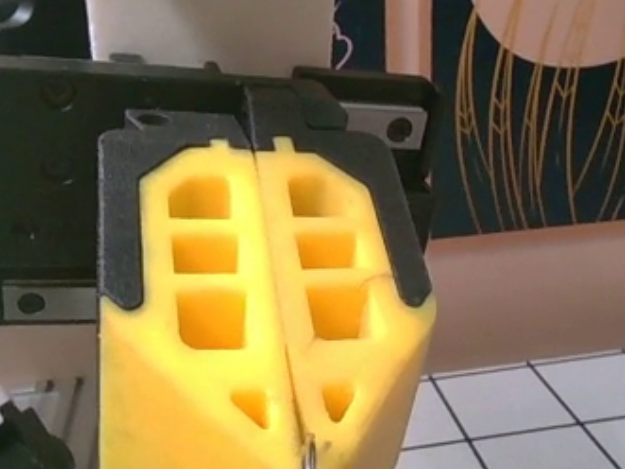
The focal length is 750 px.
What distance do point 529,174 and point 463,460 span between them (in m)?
0.304

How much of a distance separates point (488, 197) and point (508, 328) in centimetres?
14.6

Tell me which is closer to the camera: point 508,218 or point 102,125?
point 102,125

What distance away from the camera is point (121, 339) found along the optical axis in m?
0.099

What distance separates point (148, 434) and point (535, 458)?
56.2cm

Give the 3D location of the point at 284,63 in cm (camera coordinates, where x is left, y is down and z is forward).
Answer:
(0.6, -3.7, 16.2)

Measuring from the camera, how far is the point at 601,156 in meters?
0.766

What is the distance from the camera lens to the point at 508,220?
77.2 cm

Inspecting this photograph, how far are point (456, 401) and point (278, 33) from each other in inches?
22.87

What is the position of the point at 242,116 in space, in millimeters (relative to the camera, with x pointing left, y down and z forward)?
(14, -23, 146)

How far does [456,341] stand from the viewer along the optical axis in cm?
80.7

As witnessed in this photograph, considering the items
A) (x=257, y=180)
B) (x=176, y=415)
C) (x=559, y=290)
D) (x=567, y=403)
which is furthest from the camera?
(x=559, y=290)

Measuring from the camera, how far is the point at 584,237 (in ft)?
2.591

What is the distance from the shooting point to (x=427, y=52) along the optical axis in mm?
703

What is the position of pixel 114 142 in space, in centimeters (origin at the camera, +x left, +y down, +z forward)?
(3.3, -1.5, 12.5)

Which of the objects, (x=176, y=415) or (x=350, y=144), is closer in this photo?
(x=176, y=415)

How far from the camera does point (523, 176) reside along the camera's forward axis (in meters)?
0.760

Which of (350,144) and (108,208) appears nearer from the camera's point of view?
(108,208)

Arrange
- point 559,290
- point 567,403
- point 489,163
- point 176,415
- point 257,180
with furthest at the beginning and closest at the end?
point 559,290
point 489,163
point 567,403
point 257,180
point 176,415

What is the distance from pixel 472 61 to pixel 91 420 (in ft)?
1.614

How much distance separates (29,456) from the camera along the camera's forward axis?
1.374ft

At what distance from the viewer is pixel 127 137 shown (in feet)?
0.416

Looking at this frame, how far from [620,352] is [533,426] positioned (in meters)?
0.167
